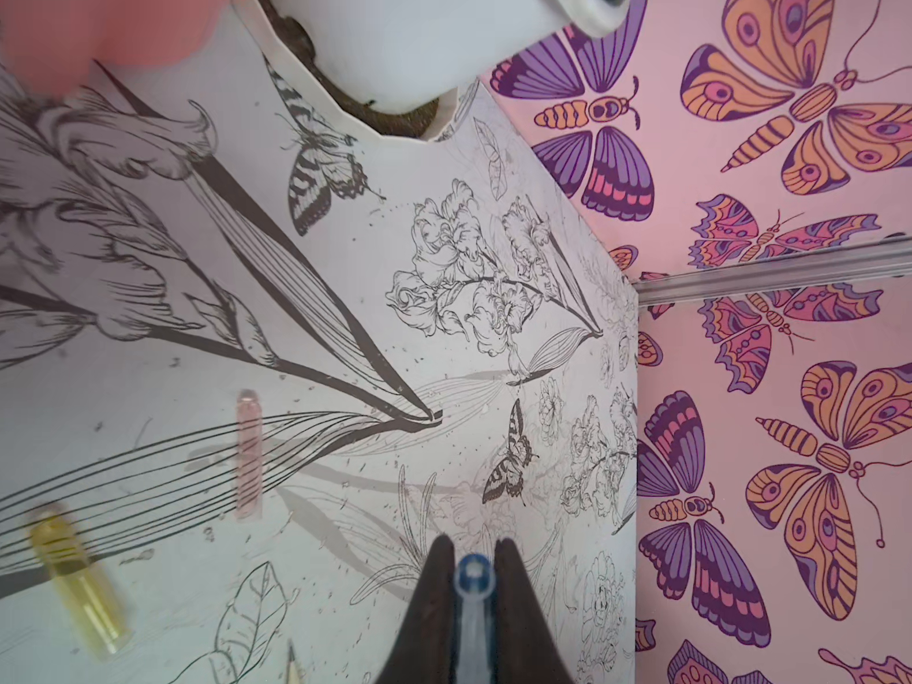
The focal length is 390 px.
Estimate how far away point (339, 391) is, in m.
0.22
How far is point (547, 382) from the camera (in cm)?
40.5
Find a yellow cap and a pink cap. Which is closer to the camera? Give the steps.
Yellow cap: pixel (76, 582), depth ≈ 13.2 cm
Pink cap: pixel (248, 462), depth ≈ 17.7 cm
Depths: 13.2 < 17.7
Closer to the camera: yellow cap
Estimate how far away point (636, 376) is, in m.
0.71
